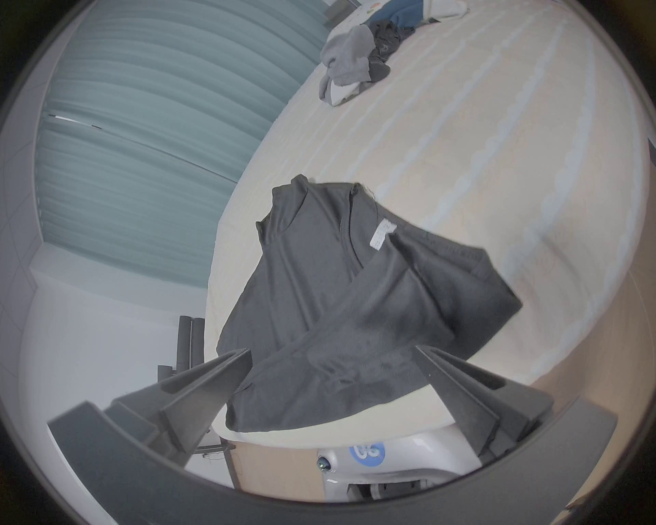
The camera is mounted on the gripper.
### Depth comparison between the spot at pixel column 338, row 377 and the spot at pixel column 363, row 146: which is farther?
spot at pixel column 363, row 146

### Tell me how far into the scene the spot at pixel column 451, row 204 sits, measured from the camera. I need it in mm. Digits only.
138

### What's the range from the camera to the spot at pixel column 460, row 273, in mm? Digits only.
110

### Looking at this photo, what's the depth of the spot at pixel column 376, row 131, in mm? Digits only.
232

